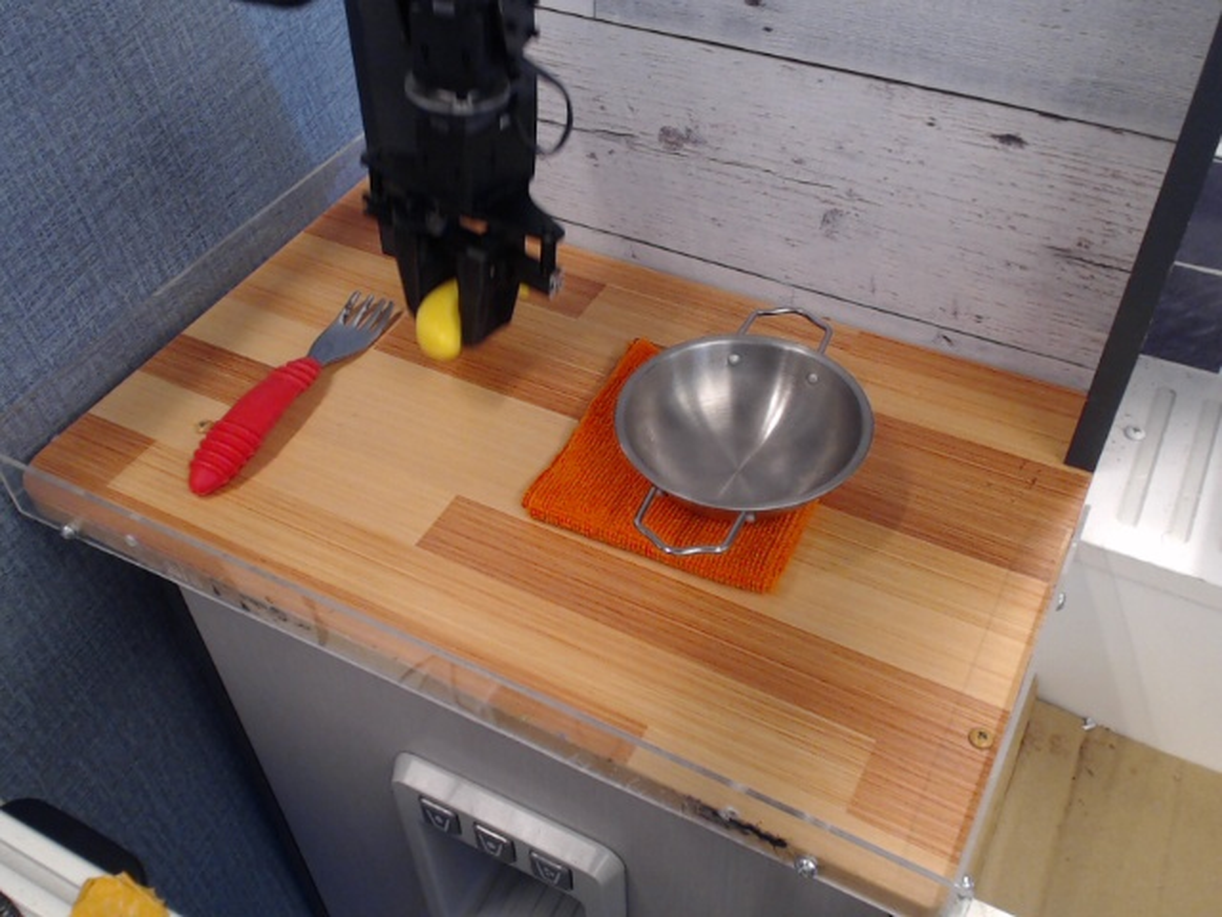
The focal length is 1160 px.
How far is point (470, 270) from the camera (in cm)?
47.9
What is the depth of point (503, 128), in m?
0.462
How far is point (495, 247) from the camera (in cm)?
47.3
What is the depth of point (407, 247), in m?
0.493
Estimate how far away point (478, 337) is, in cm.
50.1
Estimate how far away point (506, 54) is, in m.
0.433
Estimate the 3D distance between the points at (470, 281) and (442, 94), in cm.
7.7
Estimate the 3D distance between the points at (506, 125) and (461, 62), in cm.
3.8
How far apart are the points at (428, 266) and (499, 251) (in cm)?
5.0
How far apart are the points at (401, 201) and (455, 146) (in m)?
0.053
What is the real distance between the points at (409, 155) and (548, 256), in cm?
8.2
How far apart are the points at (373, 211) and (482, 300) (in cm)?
7.0
